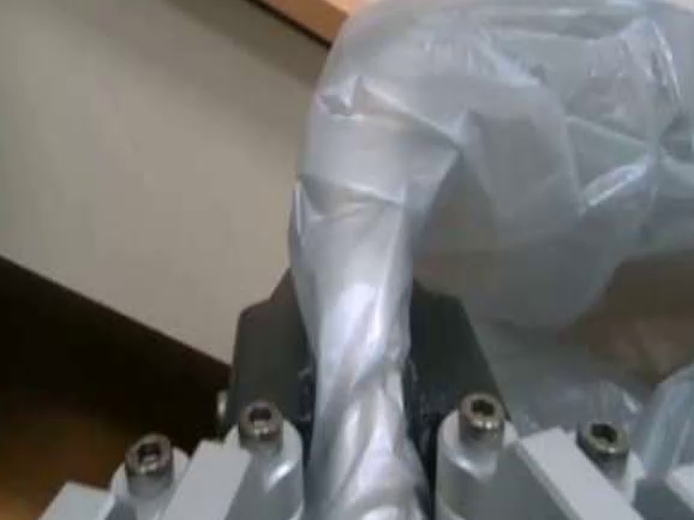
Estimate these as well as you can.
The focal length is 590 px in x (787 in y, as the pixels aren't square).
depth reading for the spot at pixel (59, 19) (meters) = 0.27
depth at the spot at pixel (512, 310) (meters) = 0.16
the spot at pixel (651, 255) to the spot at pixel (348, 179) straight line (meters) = 0.09
